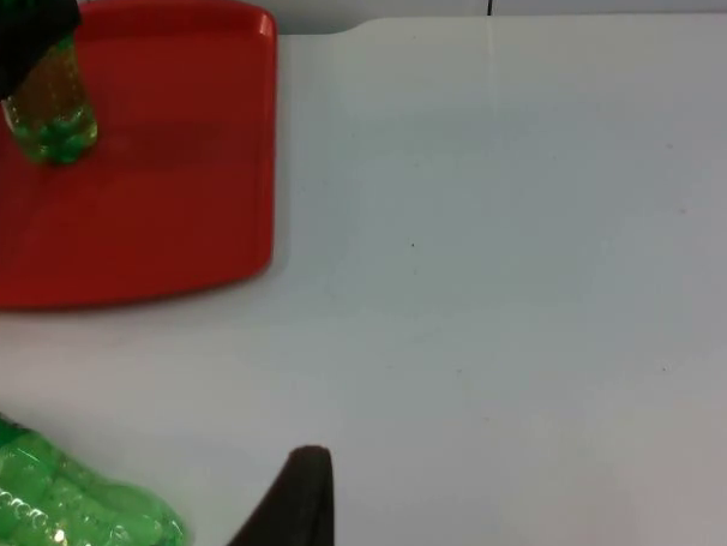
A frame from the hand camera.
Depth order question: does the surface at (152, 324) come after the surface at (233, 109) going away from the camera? No.
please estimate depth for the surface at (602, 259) 0.513 m.
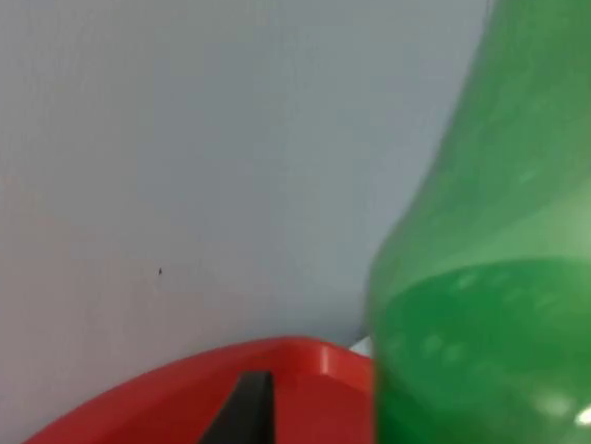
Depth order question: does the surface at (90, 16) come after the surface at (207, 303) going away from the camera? No.
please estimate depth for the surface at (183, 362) 0.306 m.
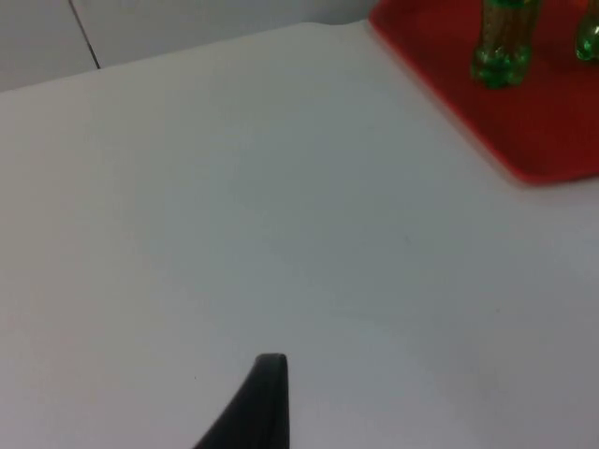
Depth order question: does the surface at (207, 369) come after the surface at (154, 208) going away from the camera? No.
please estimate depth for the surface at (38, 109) 0.681 m.
